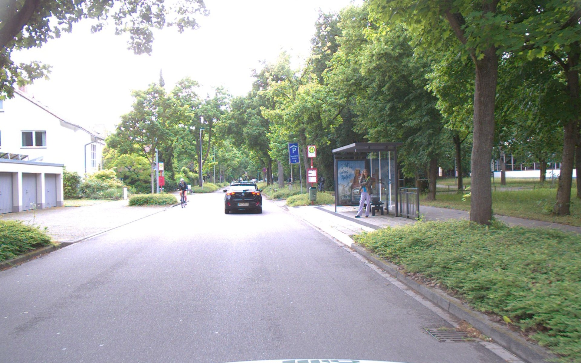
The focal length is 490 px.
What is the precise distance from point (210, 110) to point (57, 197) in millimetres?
38964

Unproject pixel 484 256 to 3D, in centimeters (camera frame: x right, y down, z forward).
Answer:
(243, 95, 627)

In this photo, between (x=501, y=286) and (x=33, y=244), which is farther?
(x=33, y=244)

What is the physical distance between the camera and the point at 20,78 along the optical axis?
12802 millimetres

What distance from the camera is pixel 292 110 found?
2767 cm

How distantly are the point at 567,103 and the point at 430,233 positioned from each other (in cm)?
893

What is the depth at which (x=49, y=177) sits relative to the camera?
28874 millimetres

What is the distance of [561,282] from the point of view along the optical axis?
4603mm

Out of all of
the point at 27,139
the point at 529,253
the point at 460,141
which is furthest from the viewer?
the point at 27,139

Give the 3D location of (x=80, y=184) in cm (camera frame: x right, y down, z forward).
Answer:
(-1756, 42, 3984)

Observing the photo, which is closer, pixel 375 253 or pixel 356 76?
pixel 375 253

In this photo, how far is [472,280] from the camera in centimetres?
574

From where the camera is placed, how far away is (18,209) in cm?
2427

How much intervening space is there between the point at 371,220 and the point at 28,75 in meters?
10.5

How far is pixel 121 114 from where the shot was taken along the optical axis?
114 feet

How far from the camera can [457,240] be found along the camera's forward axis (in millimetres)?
7500

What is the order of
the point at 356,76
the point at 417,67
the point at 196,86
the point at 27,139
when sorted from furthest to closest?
the point at 196,86 > the point at 27,139 > the point at 356,76 > the point at 417,67

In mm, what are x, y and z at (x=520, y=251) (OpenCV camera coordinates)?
(2835, 875, 6144)

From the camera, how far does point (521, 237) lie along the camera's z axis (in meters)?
7.16

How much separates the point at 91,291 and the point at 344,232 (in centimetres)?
695

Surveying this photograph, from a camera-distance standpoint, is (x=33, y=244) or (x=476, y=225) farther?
(x=33, y=244)

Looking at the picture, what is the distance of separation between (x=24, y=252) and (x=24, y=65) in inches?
188

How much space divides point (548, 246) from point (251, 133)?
42376 millimetres
